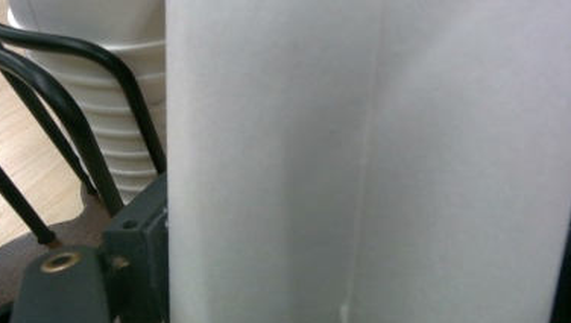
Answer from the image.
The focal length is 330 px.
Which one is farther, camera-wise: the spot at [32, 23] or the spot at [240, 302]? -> the spot at [32, 23]
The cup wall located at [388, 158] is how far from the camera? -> 5.4 centimeters
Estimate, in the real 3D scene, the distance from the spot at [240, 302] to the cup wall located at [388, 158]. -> 3.8 centimeters
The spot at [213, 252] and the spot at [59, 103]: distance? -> 7.9 centimeters
